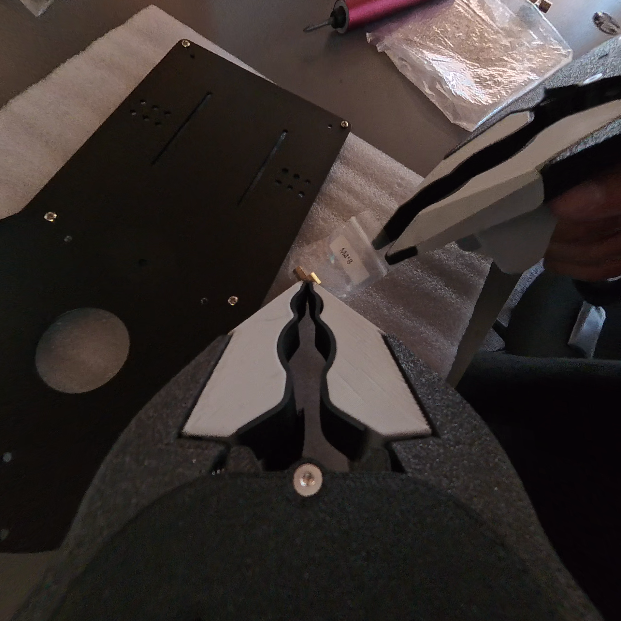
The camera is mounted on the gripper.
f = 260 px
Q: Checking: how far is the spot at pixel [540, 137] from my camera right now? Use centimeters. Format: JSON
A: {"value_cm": 11.3}
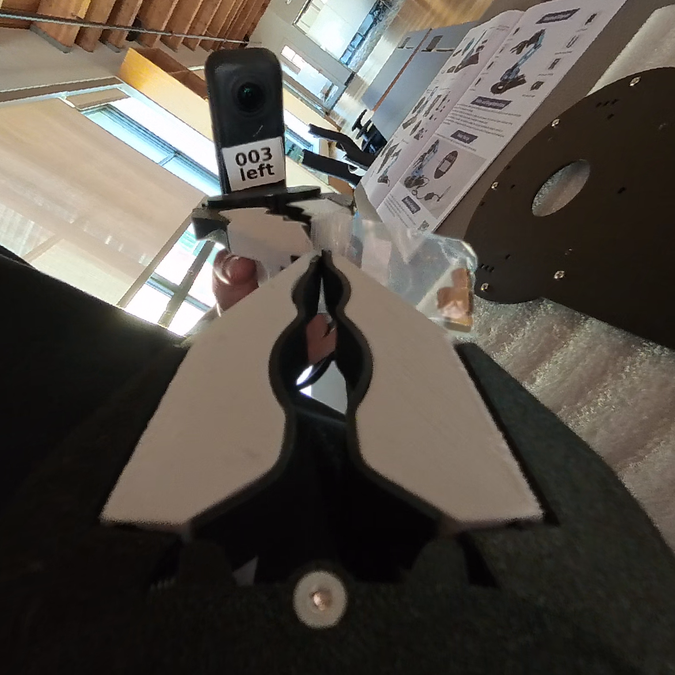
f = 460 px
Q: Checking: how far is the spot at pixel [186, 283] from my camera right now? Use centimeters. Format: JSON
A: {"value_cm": 307.8}
